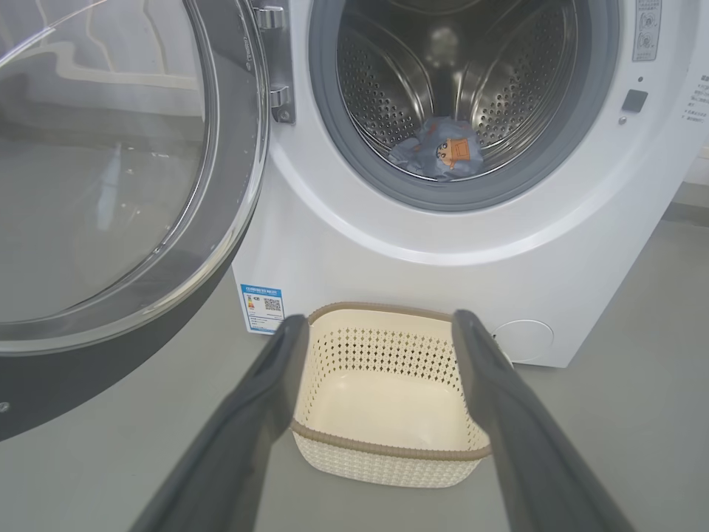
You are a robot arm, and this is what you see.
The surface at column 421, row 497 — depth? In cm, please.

44.1 cm

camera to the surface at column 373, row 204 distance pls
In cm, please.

46.7 cm

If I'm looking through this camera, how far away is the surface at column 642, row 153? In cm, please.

36.5 cm

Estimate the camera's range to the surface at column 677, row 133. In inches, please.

13.4 in

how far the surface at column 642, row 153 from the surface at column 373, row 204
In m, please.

0.319 m

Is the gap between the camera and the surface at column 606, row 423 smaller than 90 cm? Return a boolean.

true

